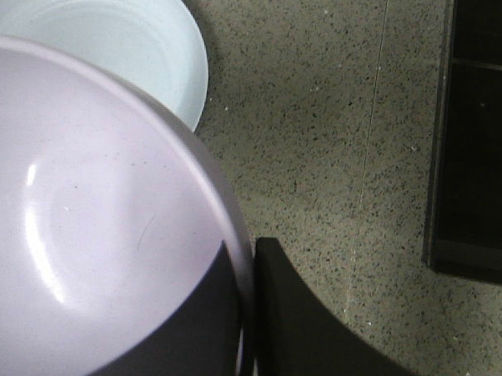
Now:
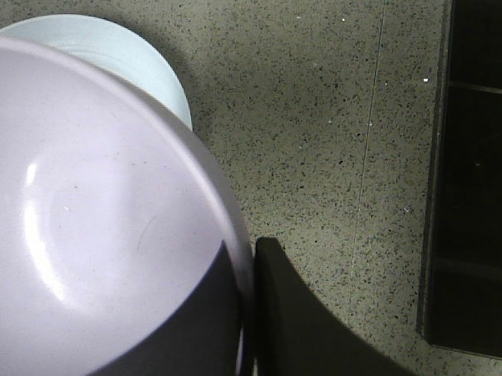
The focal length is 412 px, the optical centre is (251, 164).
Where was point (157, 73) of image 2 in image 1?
[173, 16]
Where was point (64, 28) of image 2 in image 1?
out of view
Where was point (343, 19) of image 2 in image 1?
out of view
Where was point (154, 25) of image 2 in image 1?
out of view
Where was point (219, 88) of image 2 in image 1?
[233, 34]
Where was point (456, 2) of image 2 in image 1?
out of view
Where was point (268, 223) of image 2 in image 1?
[280, 160]
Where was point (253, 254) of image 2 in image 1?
on the gripper
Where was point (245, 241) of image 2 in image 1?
on the gripper
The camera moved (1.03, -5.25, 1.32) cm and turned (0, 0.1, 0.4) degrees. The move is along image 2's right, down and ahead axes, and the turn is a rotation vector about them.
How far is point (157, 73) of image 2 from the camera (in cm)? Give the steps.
Match in image 1: (173, 16)
Lens distortion: small
Corrected for the turn = (173, 16) rotated by (0, -0.1, -0.4) degrees = (171, 17)
Disparity in y = 17 - 73 = -56 px
Pixels from centre = 17 - 164 = -147 px
Depth = (focal length × move down - pixels from centre × move ahead) / disparity = (412 × (-5.25) - (-147) × 1.32) / (-56) = (-2163 - (-194.04)) / (-56) = -1968.96 / (-56) = 35.2 cm
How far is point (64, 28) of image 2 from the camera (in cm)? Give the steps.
Match in image 1: out of view, so can't triangulate
Estimated depth ≈ 36.7 cm
